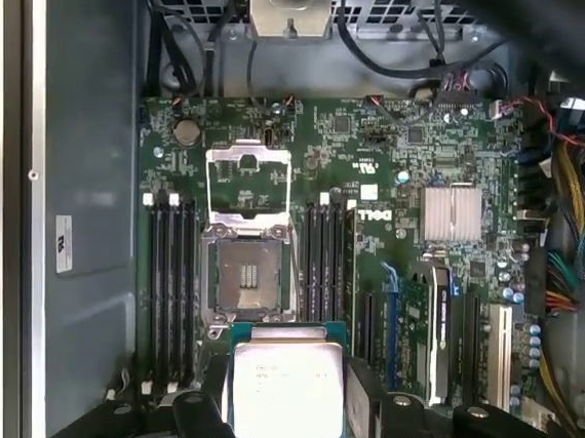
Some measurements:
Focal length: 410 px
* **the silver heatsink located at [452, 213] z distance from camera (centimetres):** 31.2
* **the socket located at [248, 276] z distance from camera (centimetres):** 32.2
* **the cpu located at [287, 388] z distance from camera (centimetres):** 14.9
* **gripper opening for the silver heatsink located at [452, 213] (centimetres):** 4.8
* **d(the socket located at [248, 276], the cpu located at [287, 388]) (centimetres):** 17.5
